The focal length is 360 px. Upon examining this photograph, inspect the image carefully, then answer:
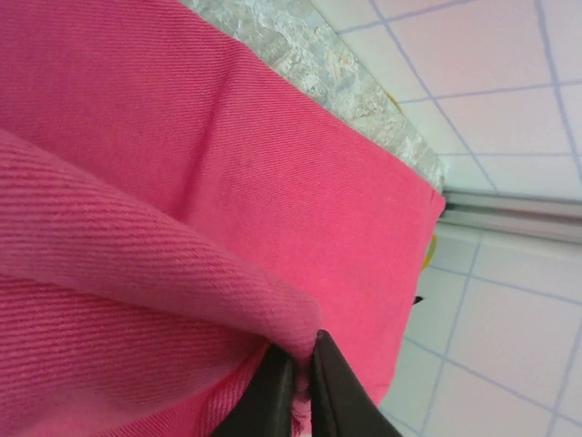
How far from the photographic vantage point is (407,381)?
14.38 inches

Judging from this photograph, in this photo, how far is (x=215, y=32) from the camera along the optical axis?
16.3cm

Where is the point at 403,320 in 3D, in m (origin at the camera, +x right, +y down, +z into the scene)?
(0.095, 0.089, 0.314)

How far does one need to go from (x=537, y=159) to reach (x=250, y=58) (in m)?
0.229

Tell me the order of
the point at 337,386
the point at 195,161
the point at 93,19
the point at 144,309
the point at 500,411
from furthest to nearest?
the point at 500,411
the point at 195,161
the point at 93,19
the point at 144,309
the point at 337,386

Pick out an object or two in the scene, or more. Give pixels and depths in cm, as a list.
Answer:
- cloth (182, 137): 16.3 cm

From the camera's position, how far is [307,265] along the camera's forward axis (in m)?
0.230

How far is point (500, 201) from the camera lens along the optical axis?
1.137 ft

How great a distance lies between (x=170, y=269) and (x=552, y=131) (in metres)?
0.257

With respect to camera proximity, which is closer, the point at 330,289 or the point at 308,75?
the point at 308,75

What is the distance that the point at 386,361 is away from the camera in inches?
11.94

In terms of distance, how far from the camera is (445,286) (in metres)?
0.378

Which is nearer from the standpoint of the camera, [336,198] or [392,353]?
[336,198]

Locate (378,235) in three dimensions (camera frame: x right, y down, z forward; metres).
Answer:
(0.065, 0.012, 0.277)

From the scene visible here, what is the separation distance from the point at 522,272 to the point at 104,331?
35.8 cm

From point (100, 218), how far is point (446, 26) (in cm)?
19.2

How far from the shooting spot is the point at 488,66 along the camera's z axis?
0.659 feet

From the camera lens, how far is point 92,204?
3.22 inches
